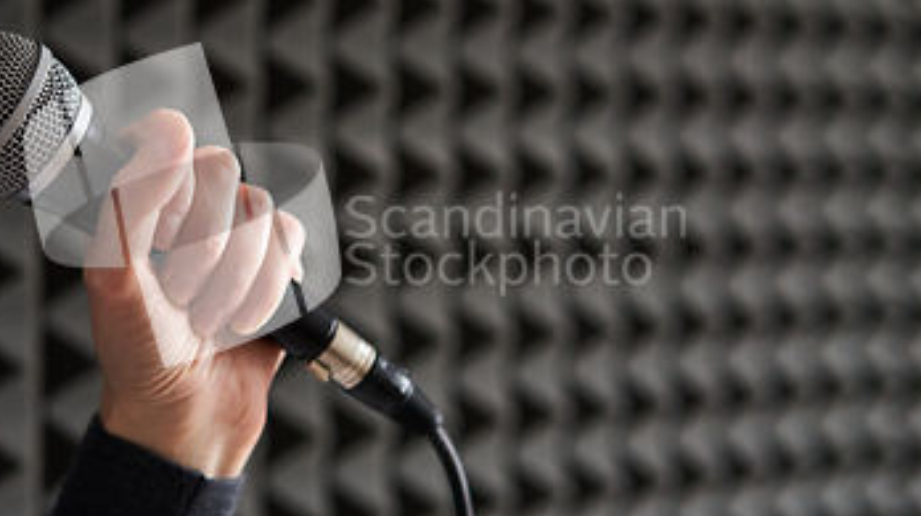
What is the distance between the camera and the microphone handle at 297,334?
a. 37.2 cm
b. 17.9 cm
a
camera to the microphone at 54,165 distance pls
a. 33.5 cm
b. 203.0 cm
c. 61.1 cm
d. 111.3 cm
a
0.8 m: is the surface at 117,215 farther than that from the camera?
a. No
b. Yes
a
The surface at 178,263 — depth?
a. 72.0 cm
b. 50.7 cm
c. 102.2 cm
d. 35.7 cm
d
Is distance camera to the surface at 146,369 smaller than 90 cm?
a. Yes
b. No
a
